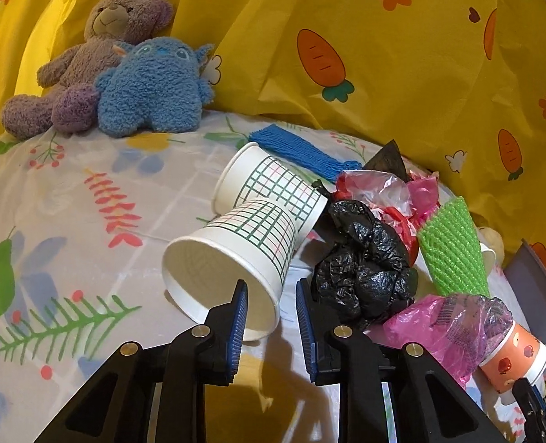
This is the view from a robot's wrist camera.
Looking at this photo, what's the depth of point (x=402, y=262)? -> roughly 146 mm
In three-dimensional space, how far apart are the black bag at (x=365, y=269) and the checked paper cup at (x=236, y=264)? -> roughly 85 mm
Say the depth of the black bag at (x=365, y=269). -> roughly 141 mm
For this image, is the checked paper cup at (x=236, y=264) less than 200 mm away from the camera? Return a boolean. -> true
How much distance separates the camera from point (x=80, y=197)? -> roughly 178 mm
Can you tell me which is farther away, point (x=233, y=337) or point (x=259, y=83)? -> point (x=259, y=83)
